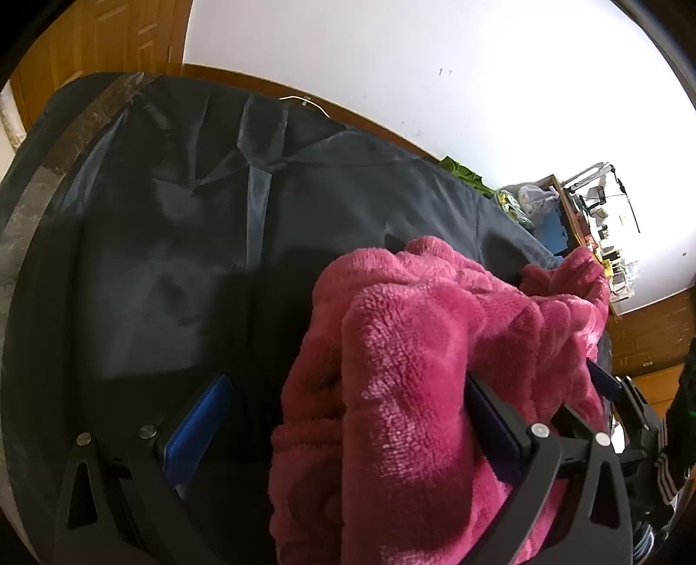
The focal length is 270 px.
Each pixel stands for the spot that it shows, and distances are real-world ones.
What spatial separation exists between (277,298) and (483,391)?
0.125 m

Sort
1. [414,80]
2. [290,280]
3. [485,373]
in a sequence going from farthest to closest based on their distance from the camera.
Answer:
[414,80], [290,280], [485,373]

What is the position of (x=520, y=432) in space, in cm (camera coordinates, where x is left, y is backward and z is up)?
(-5.4, -6.2, -4.4)

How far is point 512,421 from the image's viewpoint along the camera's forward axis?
0.068 metres

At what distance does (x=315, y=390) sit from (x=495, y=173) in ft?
5.597

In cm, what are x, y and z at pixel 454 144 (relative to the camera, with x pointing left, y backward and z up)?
(-59.5, -123.4, 82.4)

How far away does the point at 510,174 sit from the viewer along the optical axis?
128.5 centimetres

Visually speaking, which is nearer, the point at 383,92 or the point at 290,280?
the point at 290,280

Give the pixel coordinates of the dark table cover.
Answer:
(173, 227)

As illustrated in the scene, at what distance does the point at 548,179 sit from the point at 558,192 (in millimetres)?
116

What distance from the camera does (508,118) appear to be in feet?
3.147

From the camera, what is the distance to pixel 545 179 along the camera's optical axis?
122.1 centimetres

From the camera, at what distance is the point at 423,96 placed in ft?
3.299

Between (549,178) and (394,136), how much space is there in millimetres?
1021

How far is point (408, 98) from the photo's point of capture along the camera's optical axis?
1.038 metres

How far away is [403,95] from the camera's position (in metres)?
1.030

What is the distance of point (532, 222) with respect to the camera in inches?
51.56

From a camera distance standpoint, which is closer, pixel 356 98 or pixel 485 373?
pixel 485 373

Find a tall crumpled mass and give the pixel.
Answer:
[413,391]
